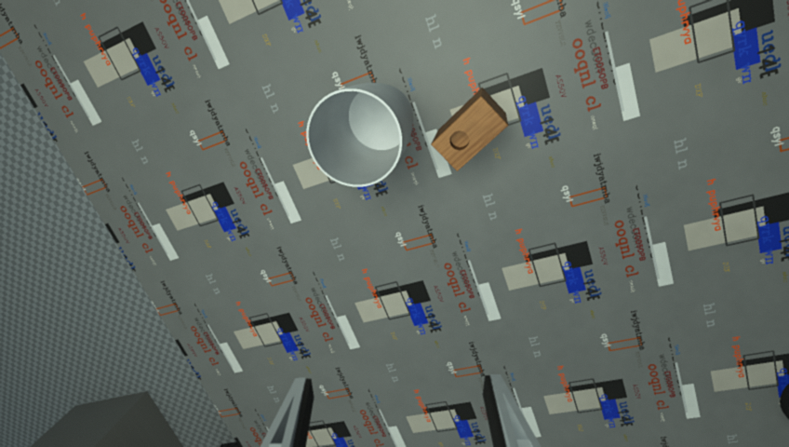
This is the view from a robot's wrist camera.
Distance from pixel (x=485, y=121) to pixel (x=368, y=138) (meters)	0.145 m
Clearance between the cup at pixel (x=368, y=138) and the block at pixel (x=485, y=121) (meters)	0.022 m
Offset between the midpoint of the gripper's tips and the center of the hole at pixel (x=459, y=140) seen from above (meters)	0.014 m
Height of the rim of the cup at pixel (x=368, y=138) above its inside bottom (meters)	0.108 m
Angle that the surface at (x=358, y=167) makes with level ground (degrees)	87°
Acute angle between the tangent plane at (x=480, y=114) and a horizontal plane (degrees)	0°
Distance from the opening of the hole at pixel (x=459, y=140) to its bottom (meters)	0.013 m
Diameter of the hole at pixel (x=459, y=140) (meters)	0.018 m
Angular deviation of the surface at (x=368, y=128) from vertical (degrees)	90°
